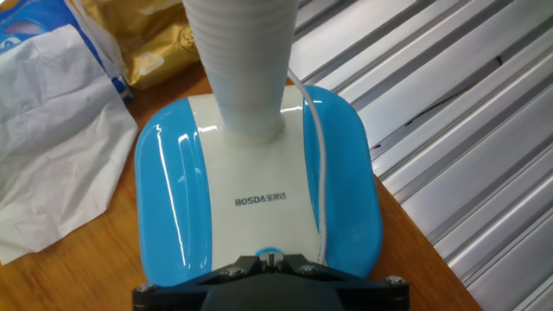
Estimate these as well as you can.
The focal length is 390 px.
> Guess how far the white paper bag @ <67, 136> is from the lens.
0.279 m
